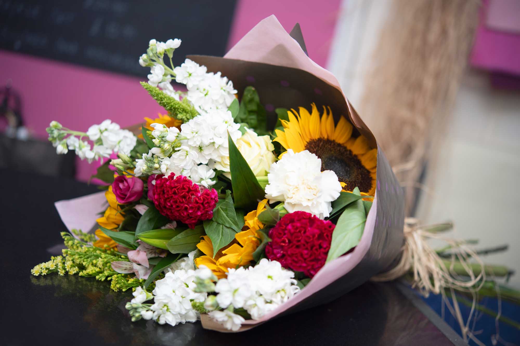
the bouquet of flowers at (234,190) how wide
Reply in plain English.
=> The bouquet of flowers at (234,190) measures 34.3 centimeters across.
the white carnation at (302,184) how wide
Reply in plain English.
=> The white carnation at (302,184) measures 6.2 centimeters across.
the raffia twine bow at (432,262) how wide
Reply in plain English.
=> The raffia twine bow at (432,262) measures 11.1 centimeters across.
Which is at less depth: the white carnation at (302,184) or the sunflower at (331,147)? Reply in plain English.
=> Of the white carnation at (302,184) and the sunflower at (331,147), the lower depth value goes to the white carnation.
